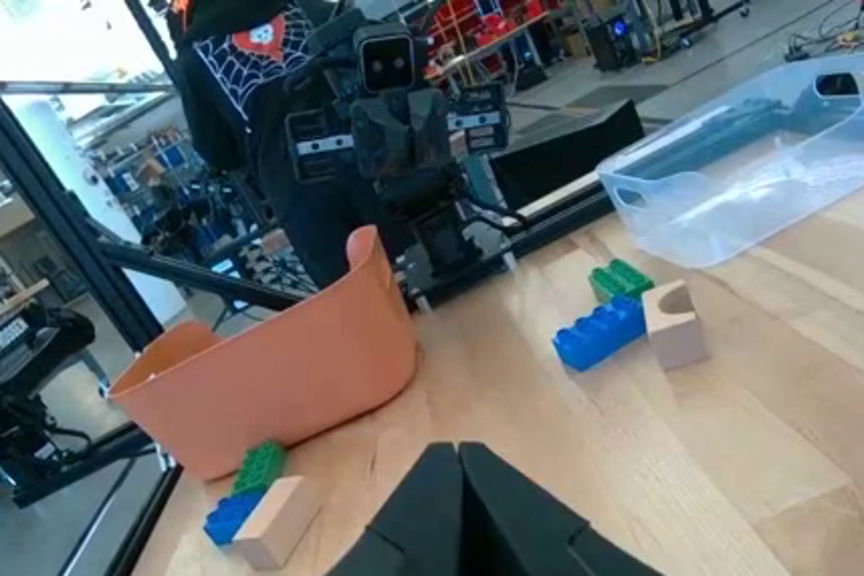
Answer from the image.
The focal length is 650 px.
- In the image, is the pale tan wooden block at (267,538) up or down from the green block at (616,279)?
- down
- Which horizontal direction does the pale tan wooden block at (267,538) take toward the blue block at (602,332) in this image, right or left?
- right
- Is the pale tan wooden block at (267,538) over 2 inches across? Answer yes or no.
- no
- On screen, relative to the blue block at (602,332), is the pale tan wooden block at (267,538) up or down?
- down
- The green block at (616,279) is the target. Which way does the pale tan wooden block at (267,538) have to move in the image to reach it, right or left?
- right
